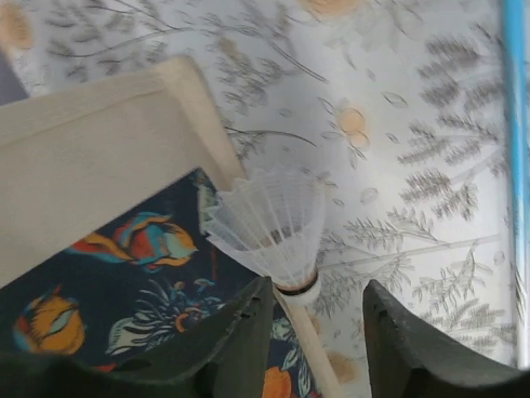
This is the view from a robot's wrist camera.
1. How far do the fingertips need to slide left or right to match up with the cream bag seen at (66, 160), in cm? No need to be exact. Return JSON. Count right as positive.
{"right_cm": -10}
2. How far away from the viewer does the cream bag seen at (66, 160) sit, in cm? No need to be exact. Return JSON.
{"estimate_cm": 17}
